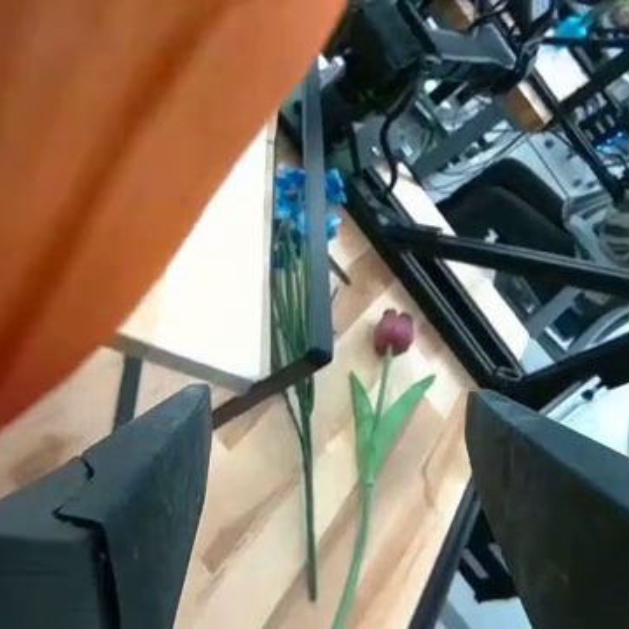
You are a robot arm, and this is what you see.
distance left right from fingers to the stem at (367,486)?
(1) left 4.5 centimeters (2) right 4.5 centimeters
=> 2
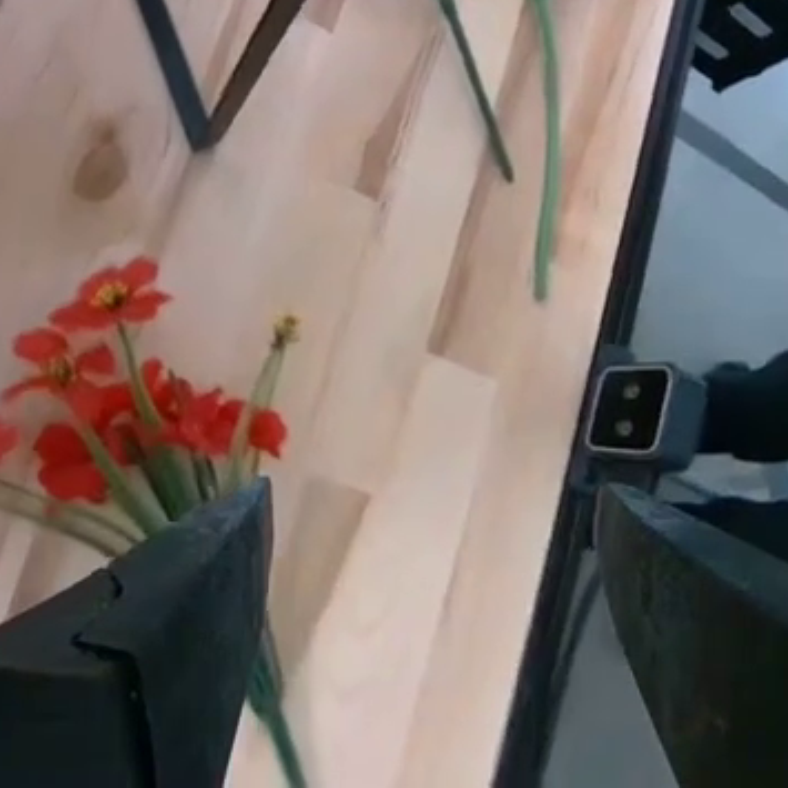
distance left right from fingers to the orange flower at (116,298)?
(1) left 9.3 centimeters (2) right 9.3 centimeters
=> 1
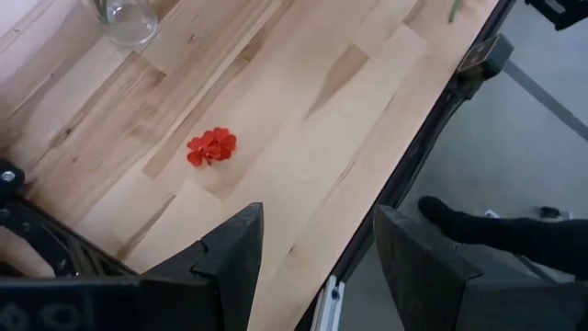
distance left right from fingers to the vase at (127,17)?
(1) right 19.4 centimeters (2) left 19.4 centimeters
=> 2
